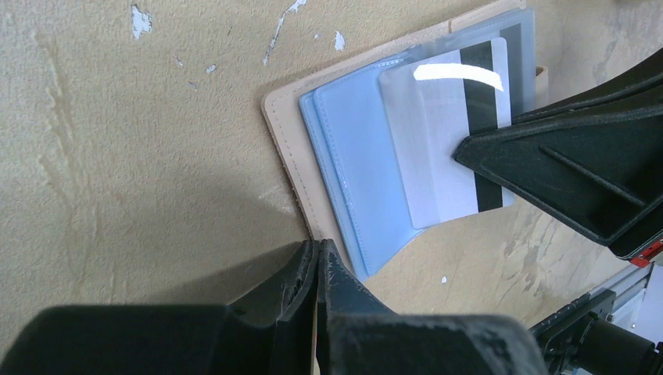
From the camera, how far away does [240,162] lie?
12.4 cm

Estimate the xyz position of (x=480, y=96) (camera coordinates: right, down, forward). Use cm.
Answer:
(6.5, -4.3, 15.2)

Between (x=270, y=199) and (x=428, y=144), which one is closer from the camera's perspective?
(x=270, y=199)

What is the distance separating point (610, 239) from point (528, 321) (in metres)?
0.216

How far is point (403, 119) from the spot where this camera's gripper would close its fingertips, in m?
0.069

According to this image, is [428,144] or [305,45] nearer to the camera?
[305,45]

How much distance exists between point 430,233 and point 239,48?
0.477 feet

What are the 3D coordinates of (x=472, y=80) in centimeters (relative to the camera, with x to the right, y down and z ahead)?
(6.1, -5.0, 15.0)

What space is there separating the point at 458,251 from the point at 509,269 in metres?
0.083

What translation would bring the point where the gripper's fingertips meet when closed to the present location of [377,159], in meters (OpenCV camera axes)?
(0.026, -0.039, 0.004)

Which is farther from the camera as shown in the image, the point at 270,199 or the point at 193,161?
the point at 270,199

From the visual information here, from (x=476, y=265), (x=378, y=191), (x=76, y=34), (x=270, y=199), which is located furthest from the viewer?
(x=476, y=265)

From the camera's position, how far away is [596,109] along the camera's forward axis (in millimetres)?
141

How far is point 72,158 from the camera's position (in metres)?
0.096

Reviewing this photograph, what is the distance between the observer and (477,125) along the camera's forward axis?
6.16 inches

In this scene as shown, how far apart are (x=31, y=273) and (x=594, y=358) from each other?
0.489 meters

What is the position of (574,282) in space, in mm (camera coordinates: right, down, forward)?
(271, 104, 379)

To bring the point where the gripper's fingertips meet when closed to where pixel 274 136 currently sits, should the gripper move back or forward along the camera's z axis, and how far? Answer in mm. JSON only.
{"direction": "back", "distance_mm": 21}

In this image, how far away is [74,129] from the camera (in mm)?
95

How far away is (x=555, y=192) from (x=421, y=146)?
0.068 m

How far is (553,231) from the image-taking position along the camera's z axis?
0.307 metres

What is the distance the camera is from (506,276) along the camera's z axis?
0.899 ft

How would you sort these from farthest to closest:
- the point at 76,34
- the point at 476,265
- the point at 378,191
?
1. the point at 476,265
2. the point at 378,191
3. the point at 76,34

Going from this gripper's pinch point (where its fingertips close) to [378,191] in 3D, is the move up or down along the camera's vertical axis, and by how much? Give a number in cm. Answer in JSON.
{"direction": "up", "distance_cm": 2.4}

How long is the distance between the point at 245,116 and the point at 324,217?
0.055 meters

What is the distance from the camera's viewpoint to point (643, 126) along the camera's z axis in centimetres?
13.6

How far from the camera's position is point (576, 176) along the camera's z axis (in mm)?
152
